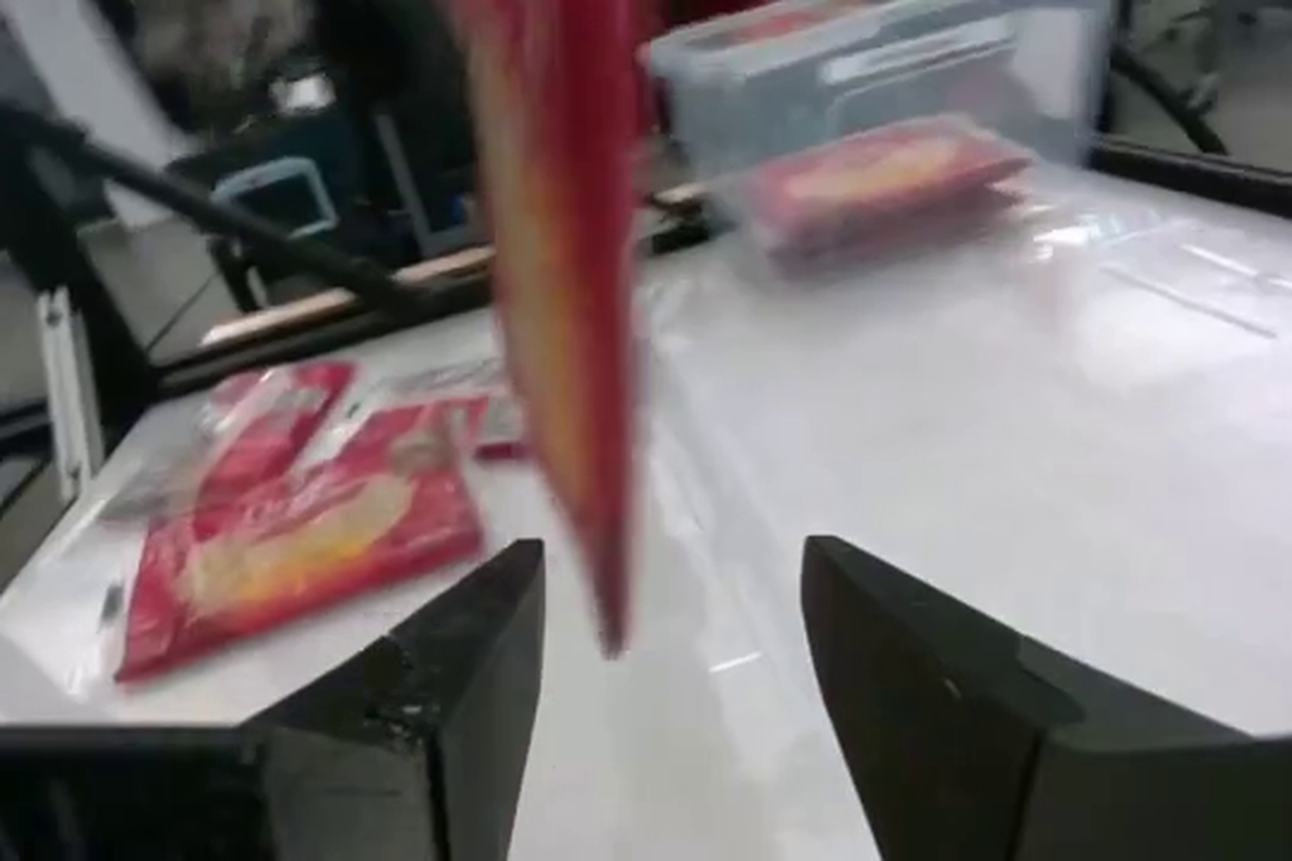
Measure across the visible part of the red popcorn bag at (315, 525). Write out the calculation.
True size ≈ 15.3 cm
Edge pixels: (133, 594), (458, 472)
Size in pixels = sqrt((458 - 133)^2 + (594 - 472)^2) = 347 px
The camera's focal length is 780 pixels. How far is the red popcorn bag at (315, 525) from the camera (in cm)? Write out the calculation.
Distance = focal length * true size / size in pixels = 780 * 15.3 / 347 = 34.4 cm
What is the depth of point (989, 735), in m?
0.064
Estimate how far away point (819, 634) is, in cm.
9.9
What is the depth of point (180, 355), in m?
0.620
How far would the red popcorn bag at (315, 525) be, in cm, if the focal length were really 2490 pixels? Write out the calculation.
Distance = focal length * true size / size in pixels = 2490 * 15.3 / 347 = 109.8 cm
